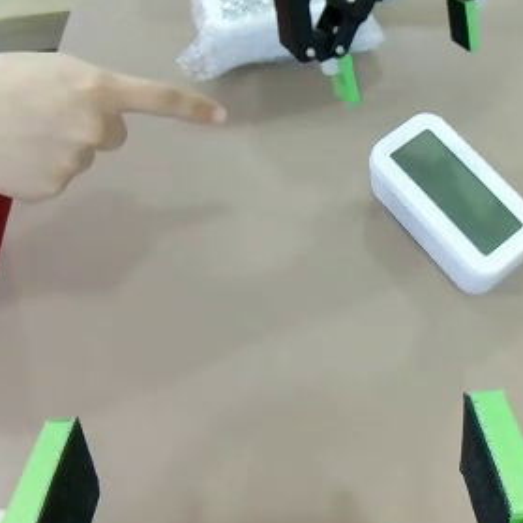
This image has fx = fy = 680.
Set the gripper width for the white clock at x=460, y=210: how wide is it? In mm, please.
79mm or so.
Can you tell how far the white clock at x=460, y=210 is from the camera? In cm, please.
49cm or so.
